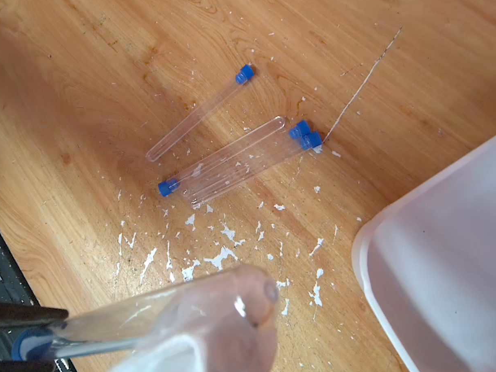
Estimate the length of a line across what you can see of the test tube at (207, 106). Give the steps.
Actual size ~ 16.3 cm
Opposite edges: (147, 159), (252, 68)
Apparent size = sqrt((252 - 147)**2 + (159 - 68)**2) = 139 px
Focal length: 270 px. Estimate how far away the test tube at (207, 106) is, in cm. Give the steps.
Distance from the camera = focal length * actual size / apparent size = 270 * 16.3 / 139 = 31.7 cm
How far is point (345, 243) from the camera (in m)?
0.284
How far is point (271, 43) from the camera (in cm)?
35.1
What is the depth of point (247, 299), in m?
0.081
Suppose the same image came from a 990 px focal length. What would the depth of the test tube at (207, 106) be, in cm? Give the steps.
Distance from the camera = focal length * actual size / apparent size = 990 * 16.3 / 139 = 116.1 cm
